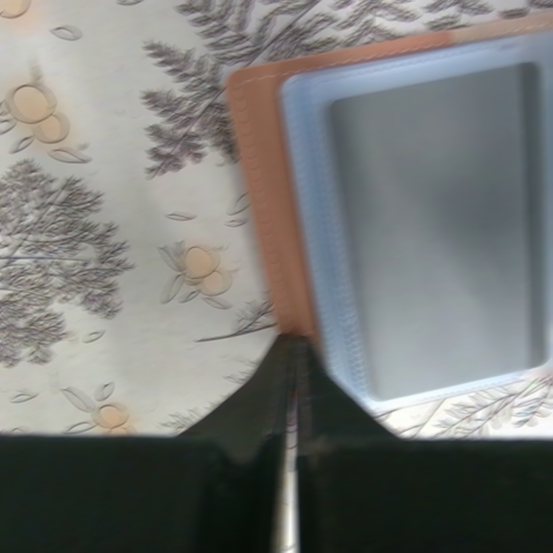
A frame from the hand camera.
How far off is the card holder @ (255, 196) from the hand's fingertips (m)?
0.046 m
